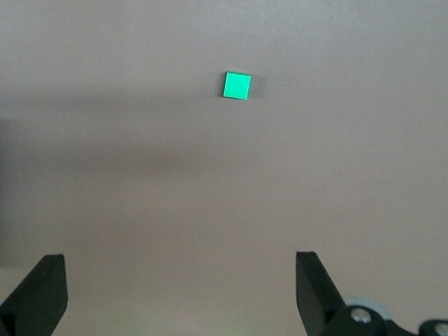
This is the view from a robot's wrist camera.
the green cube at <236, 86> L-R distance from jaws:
5.8 cm to the right
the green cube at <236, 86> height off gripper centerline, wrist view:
5.6 cm up
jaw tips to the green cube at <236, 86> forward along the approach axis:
42.1 cm
